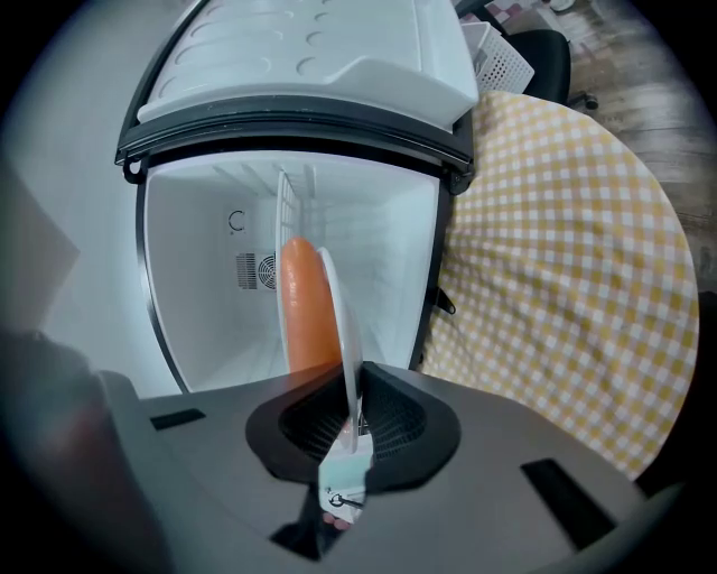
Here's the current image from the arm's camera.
Input: What is the depth value of the spot at (445, 344)?
Output: Around 245 mm.
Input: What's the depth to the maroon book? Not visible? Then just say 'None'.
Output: None
Input: the depth at the spot at (411, 202)?
Output: Around 246 mm.
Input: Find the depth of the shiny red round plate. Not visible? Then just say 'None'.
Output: None
Input: Would you say the plate lies more than 58 mm from where the camera is? True or false? Not visible? Then just say 'None'.
Output: True.
